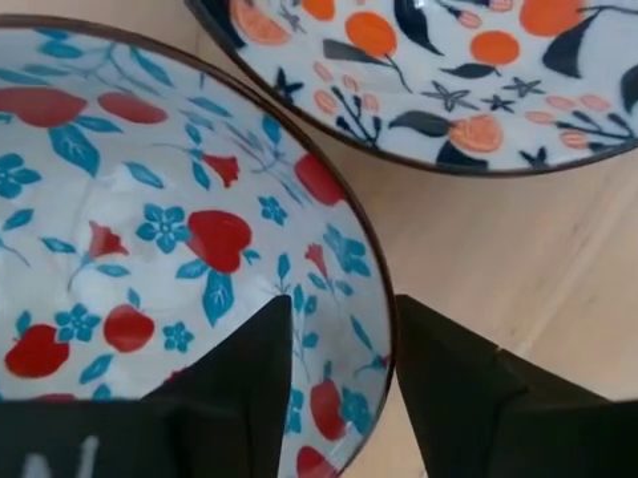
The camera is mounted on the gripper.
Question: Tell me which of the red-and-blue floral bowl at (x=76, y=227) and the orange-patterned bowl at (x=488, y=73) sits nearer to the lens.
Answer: orange-patterned bowl

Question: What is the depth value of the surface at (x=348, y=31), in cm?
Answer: 9.0

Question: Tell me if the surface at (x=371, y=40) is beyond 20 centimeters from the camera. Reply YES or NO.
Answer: NO

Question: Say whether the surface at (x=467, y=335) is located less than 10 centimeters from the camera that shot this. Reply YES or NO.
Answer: YES

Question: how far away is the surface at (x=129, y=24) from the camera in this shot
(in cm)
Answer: 10.9

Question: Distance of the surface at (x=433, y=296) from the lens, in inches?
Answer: 5.9

